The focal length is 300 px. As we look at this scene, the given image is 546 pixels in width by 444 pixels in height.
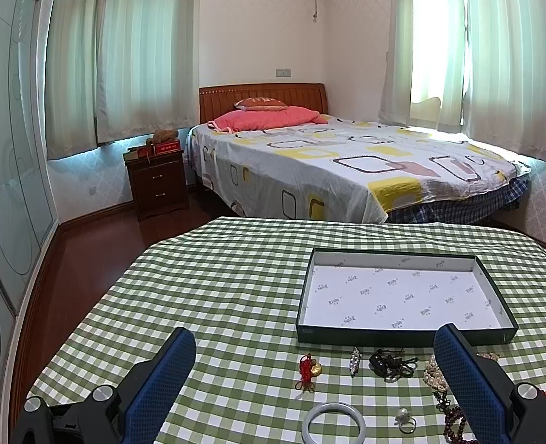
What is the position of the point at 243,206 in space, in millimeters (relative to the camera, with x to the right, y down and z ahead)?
(-161, -86, 1588)

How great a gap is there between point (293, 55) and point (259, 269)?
2846 millimetres

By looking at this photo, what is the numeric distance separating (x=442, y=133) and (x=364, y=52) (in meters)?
1.142

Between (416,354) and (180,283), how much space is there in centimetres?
42.6

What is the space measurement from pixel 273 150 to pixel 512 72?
5.081 feet

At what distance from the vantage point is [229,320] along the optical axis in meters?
0.436

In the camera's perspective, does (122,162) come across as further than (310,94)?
No

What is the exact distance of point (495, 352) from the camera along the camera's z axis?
304 millimetres

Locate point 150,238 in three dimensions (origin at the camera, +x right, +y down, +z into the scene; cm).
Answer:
(-84.4, 10.1, 190.5)

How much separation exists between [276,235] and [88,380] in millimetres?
500

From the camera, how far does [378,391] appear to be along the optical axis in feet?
0.967

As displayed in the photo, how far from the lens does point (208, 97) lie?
8.002 ft

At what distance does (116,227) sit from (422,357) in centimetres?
232.5

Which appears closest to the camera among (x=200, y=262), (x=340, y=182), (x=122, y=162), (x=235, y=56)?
(x=200, y=262)

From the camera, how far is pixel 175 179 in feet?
7.314

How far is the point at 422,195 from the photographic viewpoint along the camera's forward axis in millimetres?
866

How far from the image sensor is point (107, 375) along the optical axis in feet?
1.094

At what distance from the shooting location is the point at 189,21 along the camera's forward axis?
6.618 ft

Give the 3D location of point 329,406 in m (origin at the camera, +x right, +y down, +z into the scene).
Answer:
(0.058, 0.208, 0.284)

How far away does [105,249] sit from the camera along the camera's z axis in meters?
1.813

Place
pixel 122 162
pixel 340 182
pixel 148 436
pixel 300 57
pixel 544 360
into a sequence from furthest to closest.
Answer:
pixel 300 57 → pixel 122 162 → pixel 340 182 → pixel 544 360 → pixel 148 436

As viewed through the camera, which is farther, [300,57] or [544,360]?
[300,57]

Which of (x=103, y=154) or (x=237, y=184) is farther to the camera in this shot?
(x=103, y=154)
